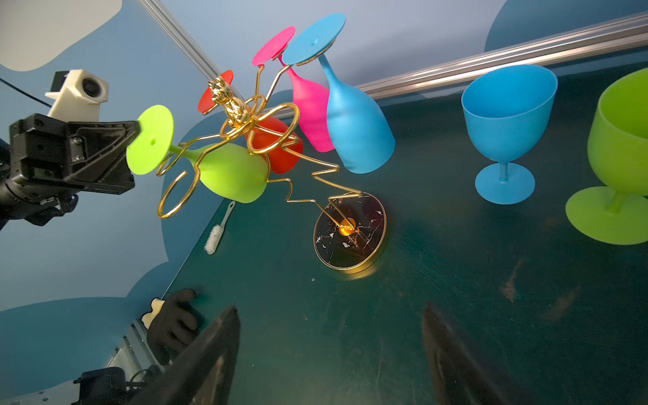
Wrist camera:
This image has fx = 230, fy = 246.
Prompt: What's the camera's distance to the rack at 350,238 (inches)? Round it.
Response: ~17 inches.

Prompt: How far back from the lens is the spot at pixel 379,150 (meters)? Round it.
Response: ~0.31 meters.

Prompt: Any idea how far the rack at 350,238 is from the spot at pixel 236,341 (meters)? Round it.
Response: ~0.35 meters.

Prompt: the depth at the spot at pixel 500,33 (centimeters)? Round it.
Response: ~42 centimeters.

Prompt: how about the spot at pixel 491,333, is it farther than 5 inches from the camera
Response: Yes.

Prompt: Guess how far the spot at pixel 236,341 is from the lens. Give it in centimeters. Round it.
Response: ~9 centimeters.

